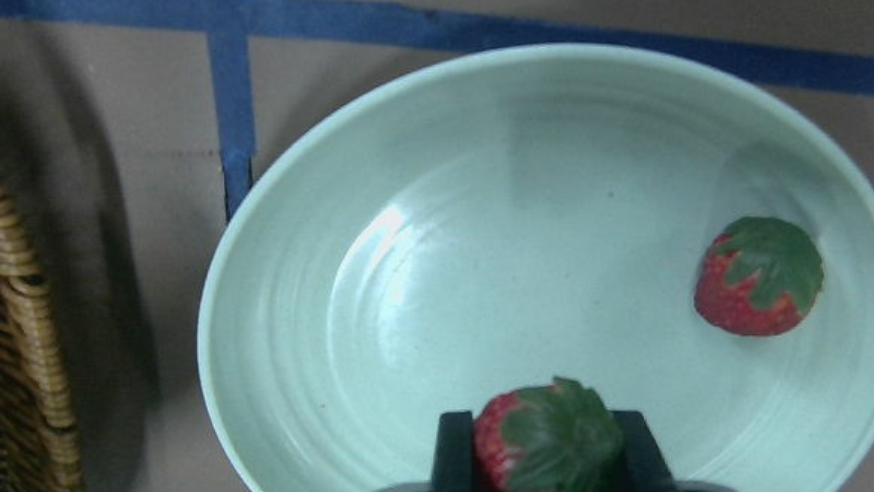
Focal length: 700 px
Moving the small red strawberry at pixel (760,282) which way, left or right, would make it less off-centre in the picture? Left
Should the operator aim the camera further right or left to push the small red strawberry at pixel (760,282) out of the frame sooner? Left
